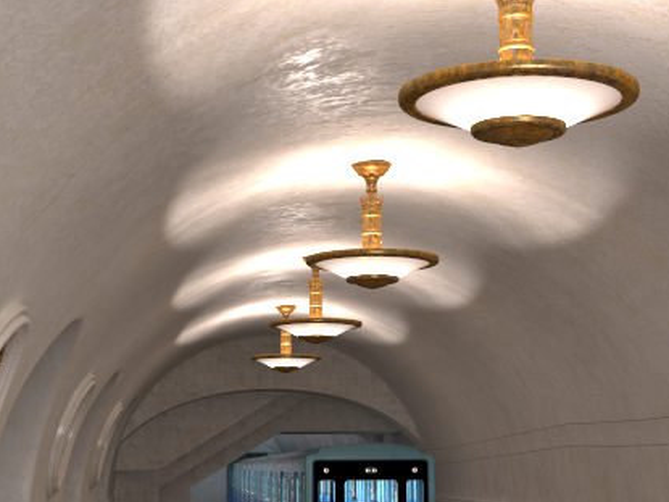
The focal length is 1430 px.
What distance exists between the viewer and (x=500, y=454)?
19.1 meters

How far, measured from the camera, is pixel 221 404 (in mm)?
25664

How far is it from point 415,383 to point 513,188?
1197cm

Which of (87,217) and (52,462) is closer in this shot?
(87,217)

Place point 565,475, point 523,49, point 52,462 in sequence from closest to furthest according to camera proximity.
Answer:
point 523,49
point 52,462
point 565,475

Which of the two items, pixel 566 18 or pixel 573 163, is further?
pixel 573 163

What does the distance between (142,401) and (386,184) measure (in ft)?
45.5

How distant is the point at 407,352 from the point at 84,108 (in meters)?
15.2

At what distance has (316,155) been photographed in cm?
1036

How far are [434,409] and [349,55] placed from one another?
15144 mm

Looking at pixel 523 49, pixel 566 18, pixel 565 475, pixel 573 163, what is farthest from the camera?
pixel 565 475

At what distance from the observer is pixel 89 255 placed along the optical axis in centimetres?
914

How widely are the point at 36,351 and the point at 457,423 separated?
12423 mm

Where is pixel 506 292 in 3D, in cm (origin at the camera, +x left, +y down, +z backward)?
(-172, 42, -1422)

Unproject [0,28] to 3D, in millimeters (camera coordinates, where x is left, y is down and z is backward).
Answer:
(1061, -707, -4552)

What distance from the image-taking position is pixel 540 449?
1684cm

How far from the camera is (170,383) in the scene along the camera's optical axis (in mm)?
24747

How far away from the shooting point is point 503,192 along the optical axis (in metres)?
11.1

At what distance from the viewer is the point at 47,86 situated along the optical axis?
5481 millimetres

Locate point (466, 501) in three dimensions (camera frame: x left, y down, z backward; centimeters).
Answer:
(-201, 381, -2173)

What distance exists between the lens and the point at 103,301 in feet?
37.0

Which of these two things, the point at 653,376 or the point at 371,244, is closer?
the point at 371,244

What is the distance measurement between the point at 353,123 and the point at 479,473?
12.0 m
